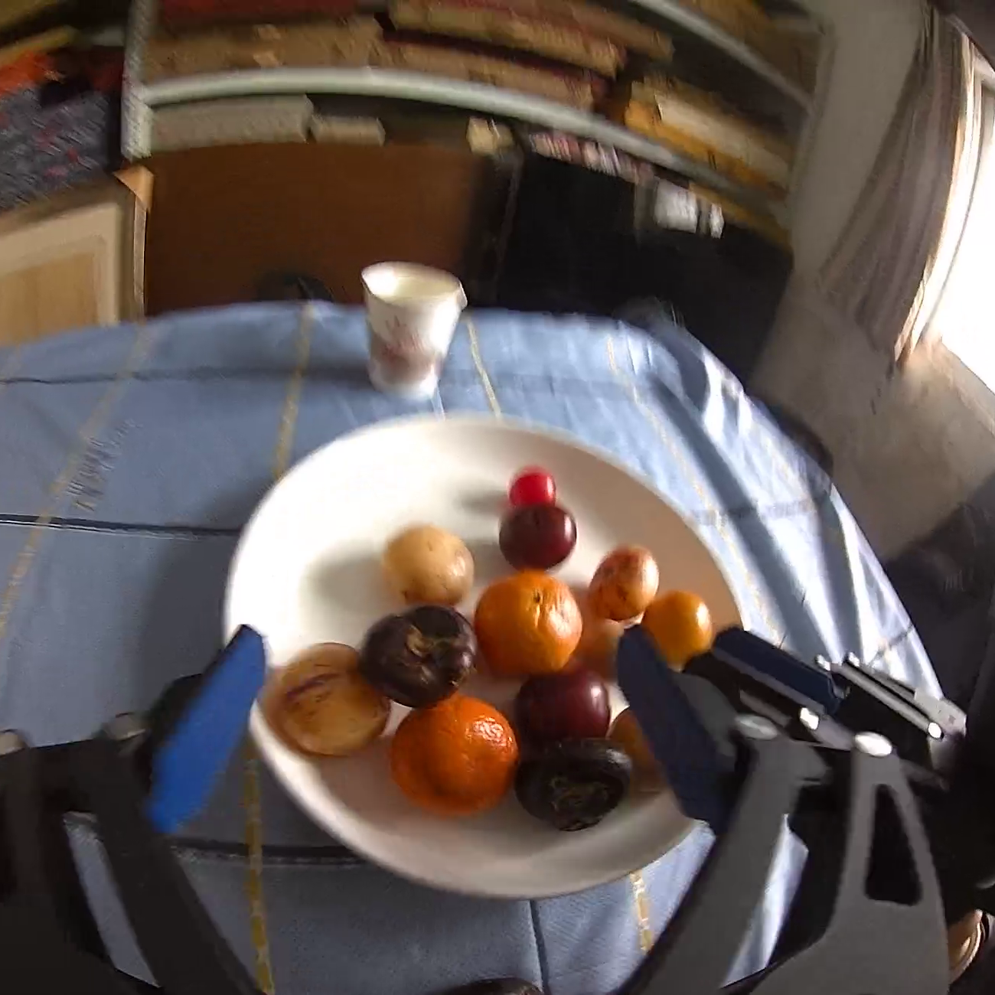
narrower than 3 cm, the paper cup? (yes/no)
no
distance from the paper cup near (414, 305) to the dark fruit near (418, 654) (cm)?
roughly 23.6 cm
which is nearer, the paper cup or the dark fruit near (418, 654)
the dark fruit
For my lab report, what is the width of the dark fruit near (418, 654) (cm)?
roughly 3.5 cm
